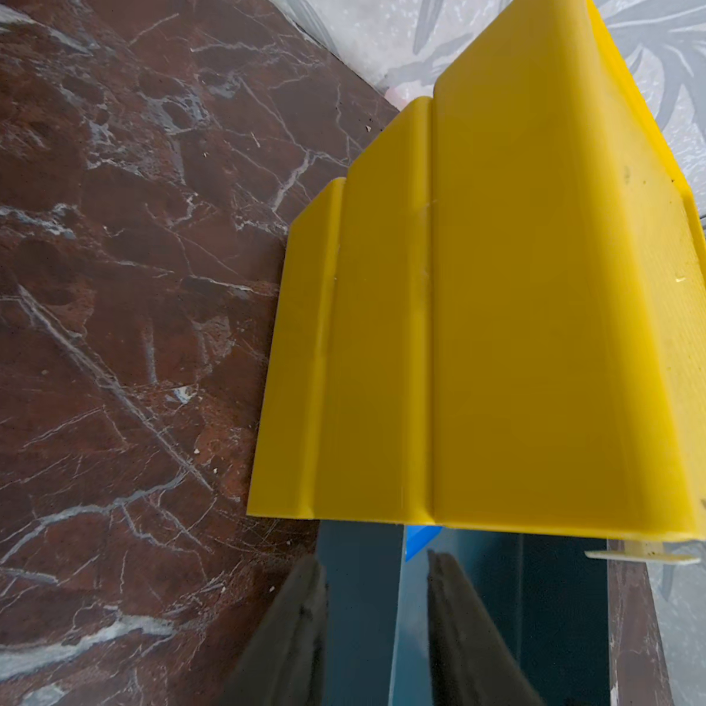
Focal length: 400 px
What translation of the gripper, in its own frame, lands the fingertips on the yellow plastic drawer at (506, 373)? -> right 0.041 m, up 0.026 m and forward 0.045 m
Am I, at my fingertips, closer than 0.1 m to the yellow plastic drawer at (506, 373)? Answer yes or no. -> yes
